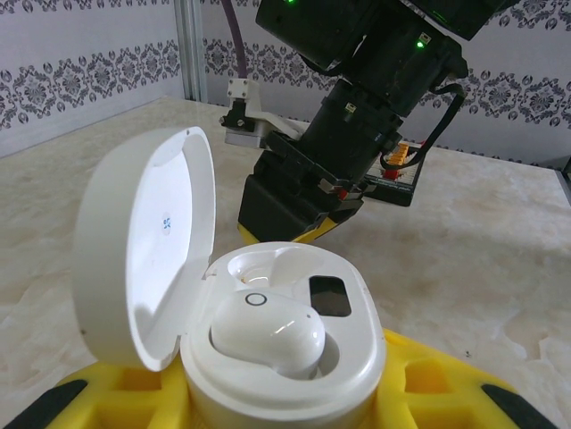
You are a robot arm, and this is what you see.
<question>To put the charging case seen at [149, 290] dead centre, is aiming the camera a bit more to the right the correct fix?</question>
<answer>no</answer>
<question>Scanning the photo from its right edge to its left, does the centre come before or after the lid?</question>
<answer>before</answer>
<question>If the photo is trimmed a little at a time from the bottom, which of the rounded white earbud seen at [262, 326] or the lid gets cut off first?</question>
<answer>the rounded white earbud</answer>
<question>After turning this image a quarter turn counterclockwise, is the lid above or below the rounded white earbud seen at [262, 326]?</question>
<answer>below</answer>
